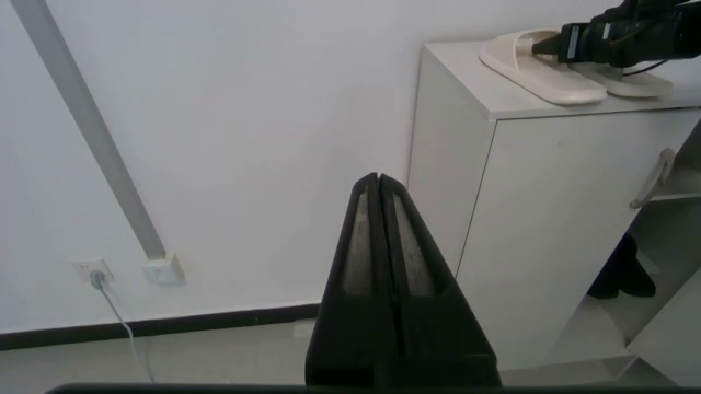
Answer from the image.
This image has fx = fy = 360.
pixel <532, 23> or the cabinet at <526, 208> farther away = Pixel <532, 23>
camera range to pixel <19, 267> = 86.5 centimetres
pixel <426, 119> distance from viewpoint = 66.8 centimetres
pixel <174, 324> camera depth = 104.8 centimetres
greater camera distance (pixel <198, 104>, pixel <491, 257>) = Pixel <198, 104>
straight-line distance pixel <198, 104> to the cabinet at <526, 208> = 60.8 centimetres
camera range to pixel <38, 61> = 60.7 centimetres
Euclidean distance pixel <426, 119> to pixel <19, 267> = 101.9 centimetres
